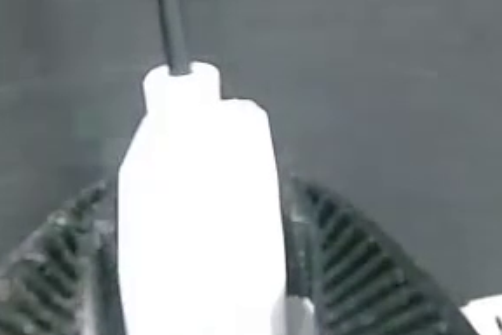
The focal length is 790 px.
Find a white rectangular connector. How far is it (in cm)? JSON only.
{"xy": [203, 269], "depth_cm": 11.3}
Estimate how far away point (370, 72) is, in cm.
16.6
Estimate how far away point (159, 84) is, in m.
0.121
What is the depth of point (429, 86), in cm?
17.1
